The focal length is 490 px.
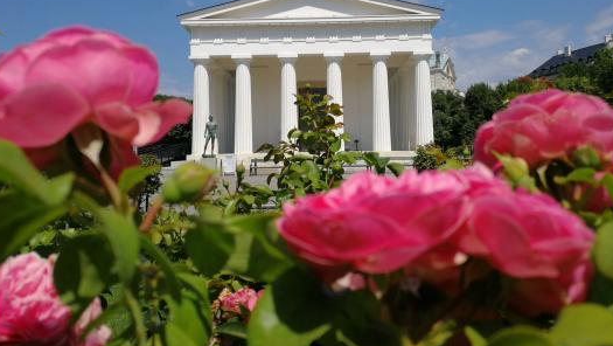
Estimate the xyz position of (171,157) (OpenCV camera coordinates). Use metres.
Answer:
(-5.52, -0.65, 20.13)

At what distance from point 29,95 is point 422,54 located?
17576mm

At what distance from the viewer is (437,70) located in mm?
47115

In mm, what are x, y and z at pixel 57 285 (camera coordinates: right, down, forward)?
(-154, 70, 307)

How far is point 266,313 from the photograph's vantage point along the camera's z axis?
29 centimetres

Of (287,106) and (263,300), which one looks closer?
(263,300)

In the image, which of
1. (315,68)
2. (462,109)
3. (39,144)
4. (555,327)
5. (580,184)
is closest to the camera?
(555,327)

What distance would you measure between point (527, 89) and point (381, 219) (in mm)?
807

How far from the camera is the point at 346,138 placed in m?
1.64

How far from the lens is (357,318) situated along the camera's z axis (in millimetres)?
297

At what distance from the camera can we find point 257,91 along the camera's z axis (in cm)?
1930

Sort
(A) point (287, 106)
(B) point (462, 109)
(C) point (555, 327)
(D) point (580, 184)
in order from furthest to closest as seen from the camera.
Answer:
(B) point (462, 109) > (A) point (287, 106) > (D) point (580, 184) > (C) point (555, 327)

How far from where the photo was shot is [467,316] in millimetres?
317

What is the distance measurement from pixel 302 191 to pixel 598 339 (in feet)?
3.19

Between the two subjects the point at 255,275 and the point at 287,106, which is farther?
the point at 287,106

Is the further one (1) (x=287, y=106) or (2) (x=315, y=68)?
(2) (x=315, y=68)

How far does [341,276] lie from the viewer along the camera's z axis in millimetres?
282

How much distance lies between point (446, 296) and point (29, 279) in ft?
1.06

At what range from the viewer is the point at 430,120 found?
55.6ft

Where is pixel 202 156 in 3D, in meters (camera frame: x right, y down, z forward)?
(-3.15, -0.52, 14.97)

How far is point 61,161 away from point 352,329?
0.21 metres

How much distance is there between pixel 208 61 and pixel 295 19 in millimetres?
3361

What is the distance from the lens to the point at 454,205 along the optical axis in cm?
26
